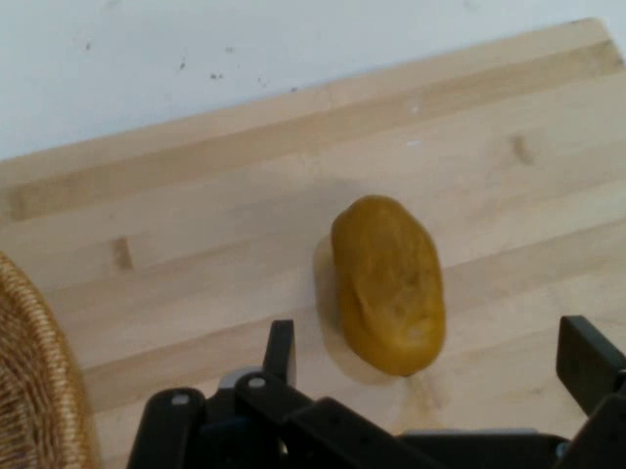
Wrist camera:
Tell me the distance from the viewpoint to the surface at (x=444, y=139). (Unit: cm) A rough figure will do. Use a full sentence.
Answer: In camera coordinates, the surface at (x=444, y=139) has a depth of 37 centimeters.
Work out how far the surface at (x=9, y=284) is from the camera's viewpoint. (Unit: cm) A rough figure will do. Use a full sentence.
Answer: Measured from the camera, the surface at (x=9, y=284) is 26 centimeters away.
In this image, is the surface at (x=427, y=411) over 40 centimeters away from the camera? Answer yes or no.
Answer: No.
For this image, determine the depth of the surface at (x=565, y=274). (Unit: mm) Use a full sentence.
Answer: The estimated depth of the surface at (x=565, y=274) from the camera is 338 millimeters.
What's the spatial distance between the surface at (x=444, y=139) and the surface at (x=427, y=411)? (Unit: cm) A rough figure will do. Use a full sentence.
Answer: The Euclidean distance from the surface at (x=444, y=139) to the surface at (x=427, y=411) measures 17 centimeters.
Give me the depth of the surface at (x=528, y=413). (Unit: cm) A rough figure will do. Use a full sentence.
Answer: The distance from the camera to the surface at (x=528, y=413) is 31 centimeters.
